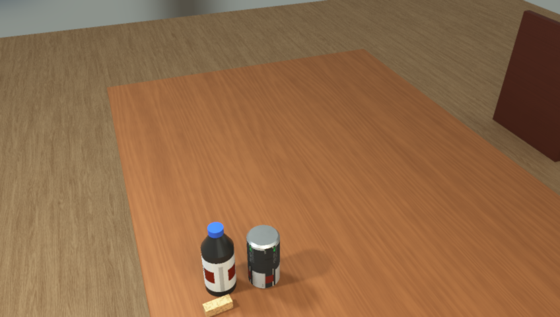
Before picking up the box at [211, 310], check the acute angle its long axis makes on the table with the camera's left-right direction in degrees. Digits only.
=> 27
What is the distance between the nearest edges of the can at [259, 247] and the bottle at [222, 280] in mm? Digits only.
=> 26
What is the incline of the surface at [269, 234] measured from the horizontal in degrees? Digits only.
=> 0
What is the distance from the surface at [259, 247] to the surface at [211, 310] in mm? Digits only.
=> 152
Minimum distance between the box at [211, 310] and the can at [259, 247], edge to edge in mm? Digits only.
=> 58
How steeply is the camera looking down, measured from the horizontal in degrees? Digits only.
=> 35
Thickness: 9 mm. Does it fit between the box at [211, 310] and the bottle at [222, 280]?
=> Yep
